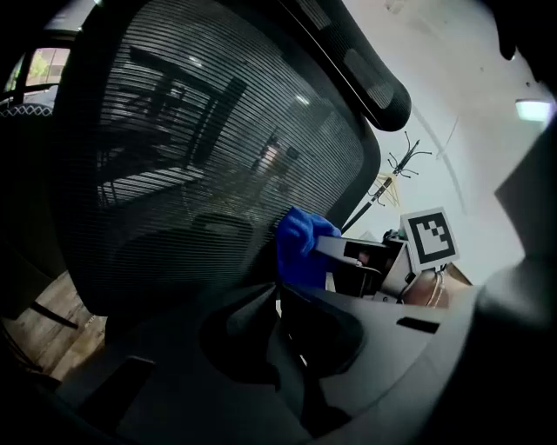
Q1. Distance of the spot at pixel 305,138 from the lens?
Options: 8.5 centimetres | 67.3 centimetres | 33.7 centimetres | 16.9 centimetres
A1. 16.9 centimetres

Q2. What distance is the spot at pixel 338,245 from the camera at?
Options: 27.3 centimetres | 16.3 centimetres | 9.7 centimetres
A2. 16.3 centimetres

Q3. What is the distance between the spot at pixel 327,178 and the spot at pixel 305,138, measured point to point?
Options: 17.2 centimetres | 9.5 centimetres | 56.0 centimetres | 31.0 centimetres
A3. 9.5 centimetres

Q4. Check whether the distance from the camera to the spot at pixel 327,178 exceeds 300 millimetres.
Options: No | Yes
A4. No

